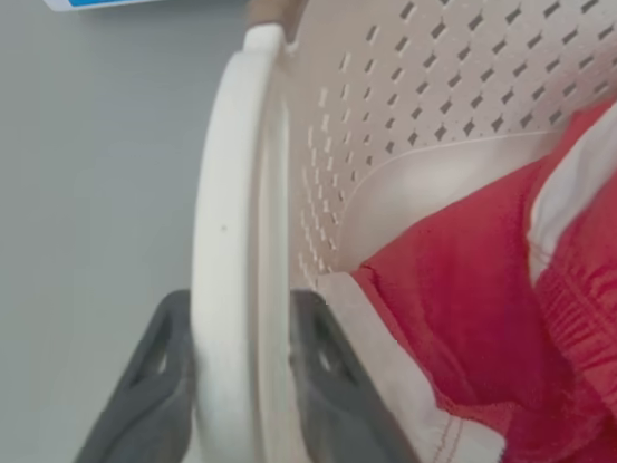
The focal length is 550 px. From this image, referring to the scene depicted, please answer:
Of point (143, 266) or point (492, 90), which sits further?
point (143, 266)

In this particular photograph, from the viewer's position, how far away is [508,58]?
203mm

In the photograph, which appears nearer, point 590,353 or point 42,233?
point 590,353

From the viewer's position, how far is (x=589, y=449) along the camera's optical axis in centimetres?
18.1

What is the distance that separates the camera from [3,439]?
0.814 ft

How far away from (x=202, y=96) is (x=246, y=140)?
0.638ft

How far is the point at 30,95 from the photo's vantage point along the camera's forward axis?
29.4 cm

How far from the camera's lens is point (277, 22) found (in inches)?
4.80

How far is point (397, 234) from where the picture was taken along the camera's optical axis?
0.804ft

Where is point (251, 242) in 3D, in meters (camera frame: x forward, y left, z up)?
(0.095, 0.010, -0.002)

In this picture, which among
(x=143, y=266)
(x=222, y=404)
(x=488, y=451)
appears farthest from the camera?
(x=143, y=266)

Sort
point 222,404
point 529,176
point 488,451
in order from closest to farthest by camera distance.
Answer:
point 222,404 → point 488,451 → point 529,176

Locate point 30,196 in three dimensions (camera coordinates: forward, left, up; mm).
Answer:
(279, 148, 19)

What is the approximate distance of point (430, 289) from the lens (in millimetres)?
210

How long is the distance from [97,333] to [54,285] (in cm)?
3.5

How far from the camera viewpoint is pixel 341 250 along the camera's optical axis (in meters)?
0.235

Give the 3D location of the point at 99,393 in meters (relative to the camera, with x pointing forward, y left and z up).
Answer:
(0.251, 0.101, -0.079)

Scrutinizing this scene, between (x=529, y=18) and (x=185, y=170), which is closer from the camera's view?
(x=529, y=18)

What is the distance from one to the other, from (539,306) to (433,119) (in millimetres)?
85

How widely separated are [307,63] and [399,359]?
9.7 cm

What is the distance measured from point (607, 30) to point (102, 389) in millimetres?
254

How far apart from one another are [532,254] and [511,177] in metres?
0.038

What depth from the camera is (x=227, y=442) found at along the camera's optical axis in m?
0.082
